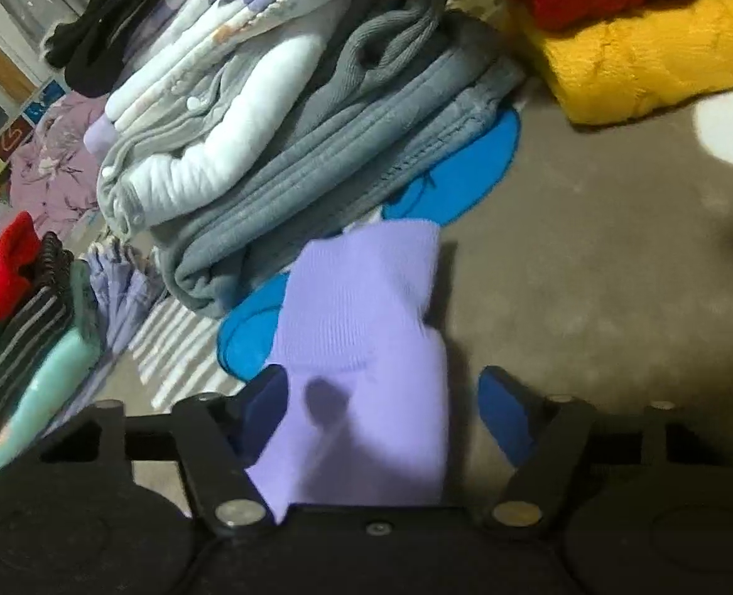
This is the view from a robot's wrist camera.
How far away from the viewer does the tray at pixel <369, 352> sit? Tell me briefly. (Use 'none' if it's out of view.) none
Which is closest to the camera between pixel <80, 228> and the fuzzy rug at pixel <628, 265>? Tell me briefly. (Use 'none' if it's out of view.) The fuzzy rug at pixel <628, 265>.
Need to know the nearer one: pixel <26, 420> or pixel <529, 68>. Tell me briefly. Should be pixel <529, 68>.
